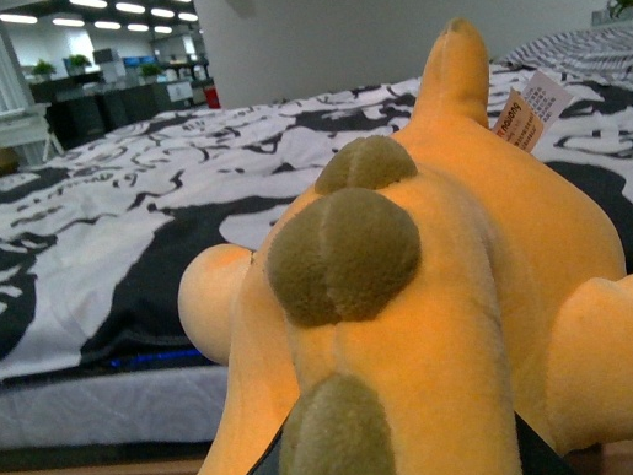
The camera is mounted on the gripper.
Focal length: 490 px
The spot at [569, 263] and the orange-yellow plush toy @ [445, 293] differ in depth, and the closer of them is the orange-yellow plush toy @ [445, 293].
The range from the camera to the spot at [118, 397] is 32.6 cm.
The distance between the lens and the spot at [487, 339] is 6.6 cm.
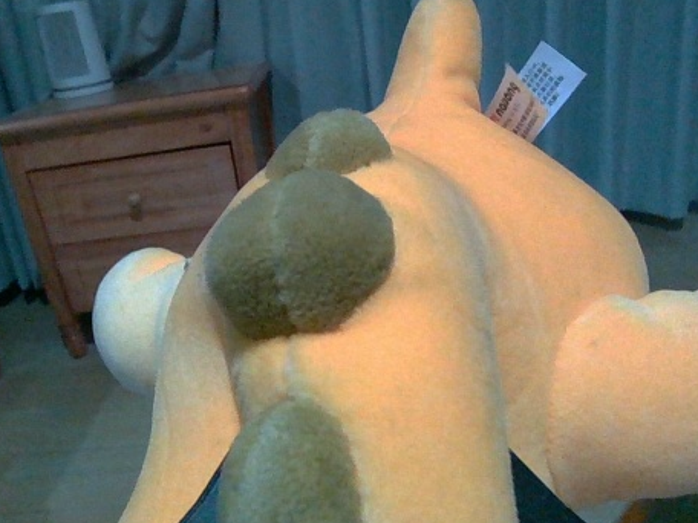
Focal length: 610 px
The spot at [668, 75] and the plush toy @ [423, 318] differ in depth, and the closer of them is the plush toy @ [423, 318].
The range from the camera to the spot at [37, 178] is 108.3 cm.
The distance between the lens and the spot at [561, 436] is 12.8 cm.
